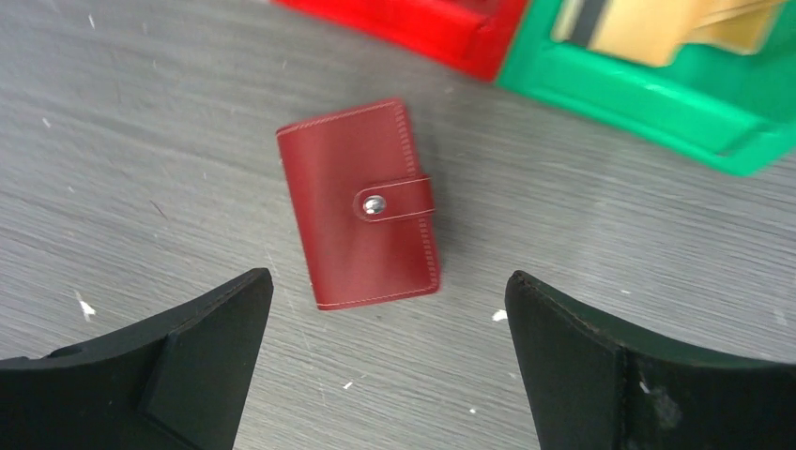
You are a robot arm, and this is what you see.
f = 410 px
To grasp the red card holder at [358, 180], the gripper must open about 7.5 cm.
